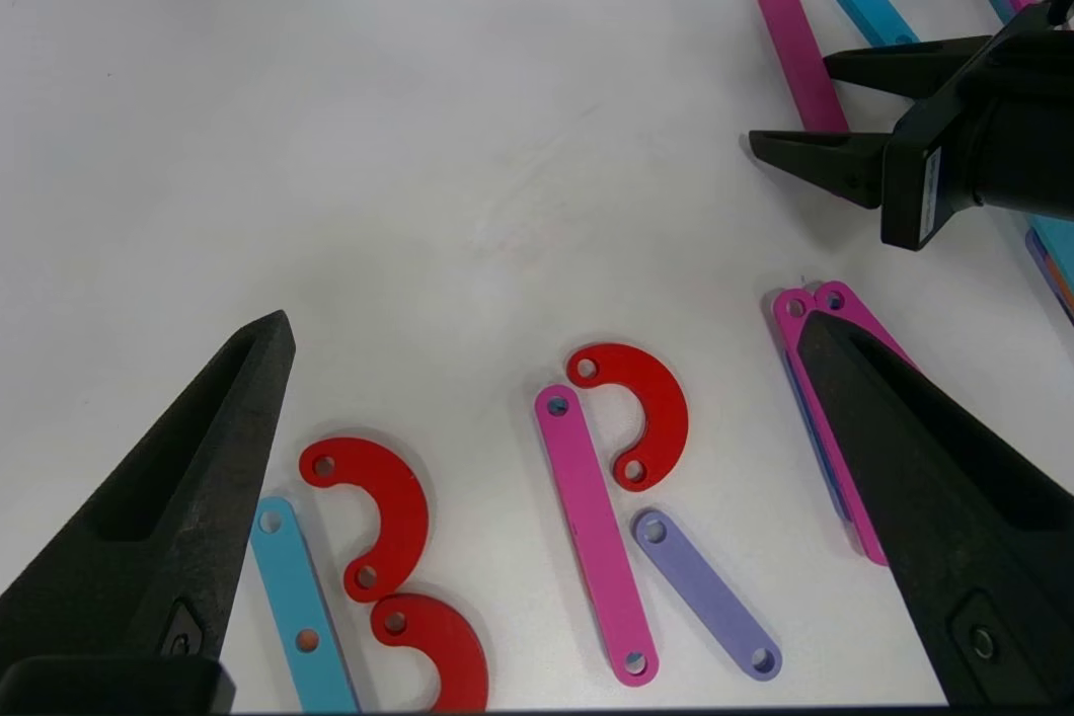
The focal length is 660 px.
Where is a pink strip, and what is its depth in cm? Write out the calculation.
Location: (571, 454)
Opposite edges: (551, 386), (641, 685)
Span in pixels = √((641 − 551)² + (685 − 386)²) = 312 px
True span ≈ 13.1 cm
Distance from the camera = focal length × true span ÷ span in pixels = 660 × 13.1 ÷ 312 = 27.7 cm
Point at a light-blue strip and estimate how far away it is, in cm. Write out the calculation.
Location: (319, 674)
Opposite edges: (274, 617), (323, 601)
Span in pixels = √((323 − 274)² + (617 − 601)²) = 52 px
True span ≈ 2.1 cm
Distance from the camera = focal length × true span ÷ span in pixels = 660 × 2.1 ÷ 52 = 26.7 cm
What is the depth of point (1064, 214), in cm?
23.5
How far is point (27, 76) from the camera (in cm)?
31.8
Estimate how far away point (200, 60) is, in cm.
32.5
